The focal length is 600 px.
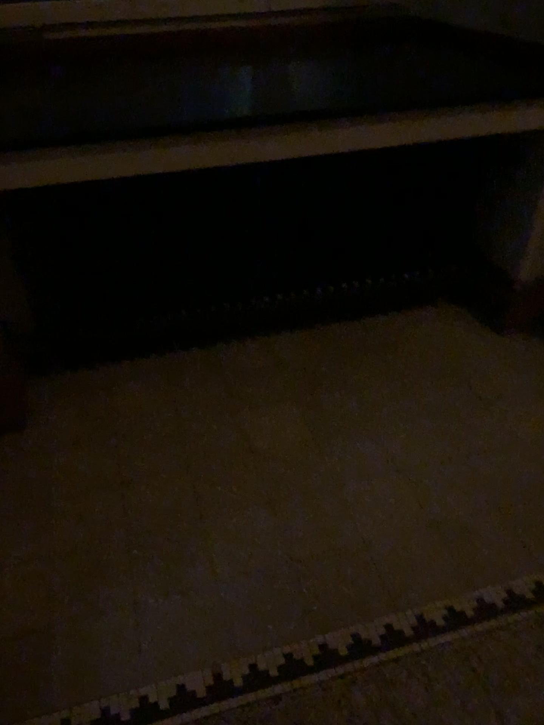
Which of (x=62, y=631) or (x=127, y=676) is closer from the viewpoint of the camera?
(x=127, y=676)

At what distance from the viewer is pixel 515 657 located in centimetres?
135

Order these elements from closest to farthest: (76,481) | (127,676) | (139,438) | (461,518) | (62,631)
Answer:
(127,676)
(62,631)
(461,518)
(76,481)
(139,438)

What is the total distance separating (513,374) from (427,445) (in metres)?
0.53

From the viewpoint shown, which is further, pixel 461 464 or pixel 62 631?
pixel 461 464

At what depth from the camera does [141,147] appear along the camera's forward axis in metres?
1.59

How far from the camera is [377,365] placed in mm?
2209

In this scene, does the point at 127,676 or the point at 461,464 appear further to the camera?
the point at 461,464

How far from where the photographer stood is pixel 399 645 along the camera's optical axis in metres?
1.37

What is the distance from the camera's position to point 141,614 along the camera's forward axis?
4.71 ft

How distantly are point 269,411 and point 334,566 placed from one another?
0.62 metres

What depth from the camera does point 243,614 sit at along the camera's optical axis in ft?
4.70

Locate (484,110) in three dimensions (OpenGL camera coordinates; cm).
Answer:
(65, 74, -182)

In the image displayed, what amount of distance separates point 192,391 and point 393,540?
87 centimetres

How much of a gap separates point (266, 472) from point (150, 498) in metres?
0.35

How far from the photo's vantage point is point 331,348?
90.6 inches

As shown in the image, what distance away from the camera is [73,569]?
154cm

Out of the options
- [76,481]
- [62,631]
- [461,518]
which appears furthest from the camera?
[76,481]

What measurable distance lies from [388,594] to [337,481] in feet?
1.23

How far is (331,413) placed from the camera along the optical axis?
200 cm

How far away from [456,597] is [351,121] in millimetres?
1336

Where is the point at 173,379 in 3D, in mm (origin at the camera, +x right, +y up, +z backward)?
(-353, -89, -2160)

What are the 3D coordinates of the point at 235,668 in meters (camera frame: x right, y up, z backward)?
(-0.08, -0.69, -1.33)
